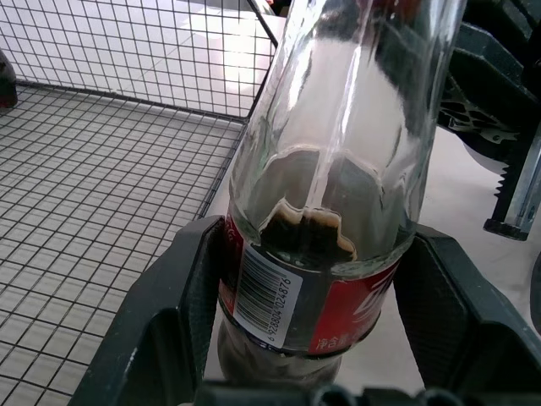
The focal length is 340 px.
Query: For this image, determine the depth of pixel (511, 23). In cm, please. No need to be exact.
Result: 8 cm
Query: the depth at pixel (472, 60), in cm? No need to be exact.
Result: 7 cm
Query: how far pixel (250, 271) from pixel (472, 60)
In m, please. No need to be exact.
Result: 0.07 m
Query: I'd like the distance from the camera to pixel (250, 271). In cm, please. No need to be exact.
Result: 7 cm
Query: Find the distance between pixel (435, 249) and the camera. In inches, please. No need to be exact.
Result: 3 in
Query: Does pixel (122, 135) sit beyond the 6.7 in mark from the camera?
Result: yes
